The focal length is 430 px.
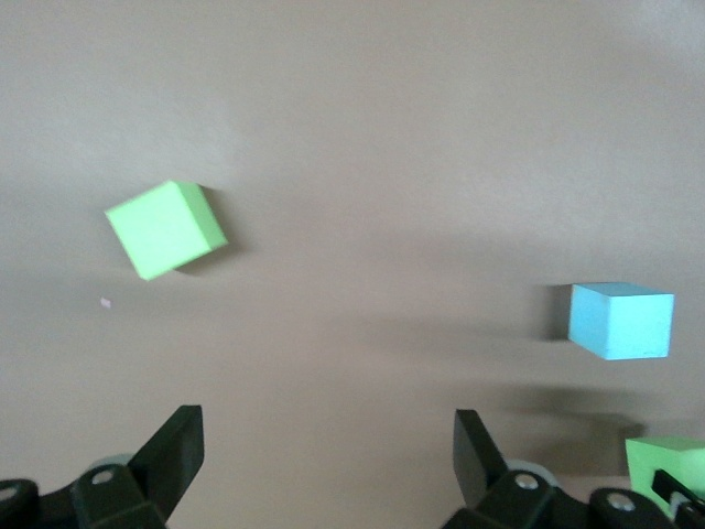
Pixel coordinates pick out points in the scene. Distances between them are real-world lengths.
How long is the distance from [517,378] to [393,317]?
14.8 centimetres

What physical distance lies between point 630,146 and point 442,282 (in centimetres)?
22.8

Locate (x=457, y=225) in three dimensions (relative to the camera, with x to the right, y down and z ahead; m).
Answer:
(0.100, -0.043, 0.419)

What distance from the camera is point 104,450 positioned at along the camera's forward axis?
0.434 metres

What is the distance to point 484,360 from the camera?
0.442m

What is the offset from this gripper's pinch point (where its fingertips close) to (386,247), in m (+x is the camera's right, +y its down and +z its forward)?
(0.040, -0.084, 0.254)

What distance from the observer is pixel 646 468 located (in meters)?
0.392

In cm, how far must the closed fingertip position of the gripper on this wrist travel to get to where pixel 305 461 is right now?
31.9

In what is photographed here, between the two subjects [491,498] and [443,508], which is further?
[443,508]

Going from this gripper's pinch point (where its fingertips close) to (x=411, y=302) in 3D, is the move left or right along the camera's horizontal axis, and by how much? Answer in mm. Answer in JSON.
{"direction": "right", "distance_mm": 66}

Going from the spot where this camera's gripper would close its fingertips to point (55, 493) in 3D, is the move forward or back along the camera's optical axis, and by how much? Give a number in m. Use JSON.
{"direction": "back", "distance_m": 0.059}

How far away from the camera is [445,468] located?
18.07 inches

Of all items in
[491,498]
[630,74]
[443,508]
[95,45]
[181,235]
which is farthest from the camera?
[443,508]

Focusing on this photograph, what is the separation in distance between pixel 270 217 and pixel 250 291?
75 mm

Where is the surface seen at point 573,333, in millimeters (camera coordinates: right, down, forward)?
(223, 66, 435)

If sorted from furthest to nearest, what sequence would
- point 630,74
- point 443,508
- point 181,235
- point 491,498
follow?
point 443,508 → point 630,74 → point 181,235 → point 491,498

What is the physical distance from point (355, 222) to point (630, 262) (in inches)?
11.27

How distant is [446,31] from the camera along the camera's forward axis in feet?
1.279

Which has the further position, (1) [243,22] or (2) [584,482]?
(2) [584,482]

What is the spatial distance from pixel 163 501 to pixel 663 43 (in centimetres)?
52.8

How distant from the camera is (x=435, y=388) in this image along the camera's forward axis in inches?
17.47

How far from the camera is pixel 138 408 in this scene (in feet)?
1.407

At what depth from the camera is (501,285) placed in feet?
1.414

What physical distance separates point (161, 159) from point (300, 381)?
25.2cm

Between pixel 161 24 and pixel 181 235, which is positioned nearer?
pixel 181 235

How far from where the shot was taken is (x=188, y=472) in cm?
13.9

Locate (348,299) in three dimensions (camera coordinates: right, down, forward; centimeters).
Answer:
(-0.7, 3.0, 42.4)
